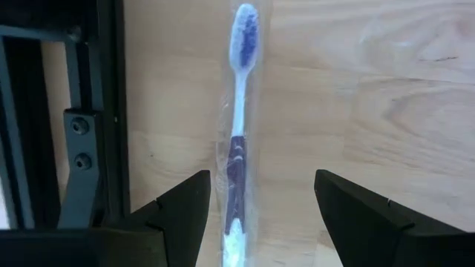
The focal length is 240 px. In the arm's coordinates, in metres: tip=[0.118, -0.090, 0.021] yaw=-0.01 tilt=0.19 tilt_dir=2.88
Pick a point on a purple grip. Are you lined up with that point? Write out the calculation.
Purple grip: at (236, 141)
Going straight down, the gripper lands at: (268, 150)
Error right in the image ~ -0.019 m
Error up in the image ~ 0.005 m
Image right, in the arm's axes = (cos(yaw), sin(yaw)) = (cos(-0.01), sin(-0.01)) = (1.000, -0.010)
Image up, in the arm's axes = (-sin(yaw), cos(yaw)) = (0.010, 1.000)
Move = error right * image right + error up * image up = -0.019 * (1.000, -0.010) + 0.005 * (0.010, 1.000) = (-0.019, 0.005) m
New position = tip + move = (0.118, -0.090) + (-0.019, 0.005) = (0.099, -0.085) m
Length of the move = sqrt((-0.019)**2 + 0.005**2) = 0.01965 m
Lined up (within 0.02 m)? 0.01965 < 0.02, so yes
